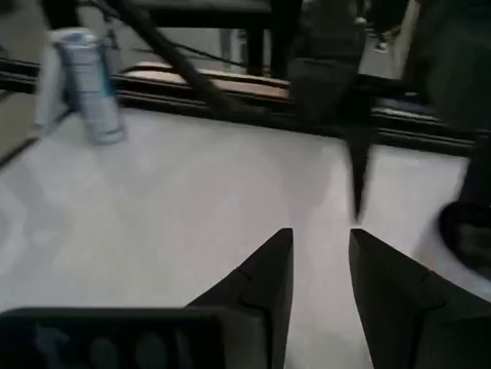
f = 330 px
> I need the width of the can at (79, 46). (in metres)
0.052 m
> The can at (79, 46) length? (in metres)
0.141 m
